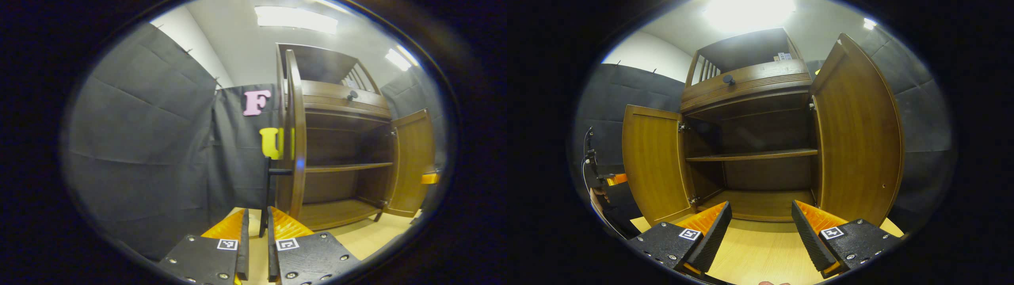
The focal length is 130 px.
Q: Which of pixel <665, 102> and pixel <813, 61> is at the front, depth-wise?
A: Pixel <813, 61>
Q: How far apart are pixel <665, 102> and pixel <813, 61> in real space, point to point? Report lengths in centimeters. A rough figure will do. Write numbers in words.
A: One hundred fifty-nine centimetres
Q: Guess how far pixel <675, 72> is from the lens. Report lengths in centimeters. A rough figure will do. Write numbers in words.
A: One hundred fifteen centimetres
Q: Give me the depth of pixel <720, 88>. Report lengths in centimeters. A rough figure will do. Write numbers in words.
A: Forty centimetres
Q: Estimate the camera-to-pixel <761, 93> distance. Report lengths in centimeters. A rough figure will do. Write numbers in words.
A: Thirty-six centimetres
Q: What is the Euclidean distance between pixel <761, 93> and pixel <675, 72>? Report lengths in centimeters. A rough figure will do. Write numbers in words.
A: One hundred seventy-one centimetres
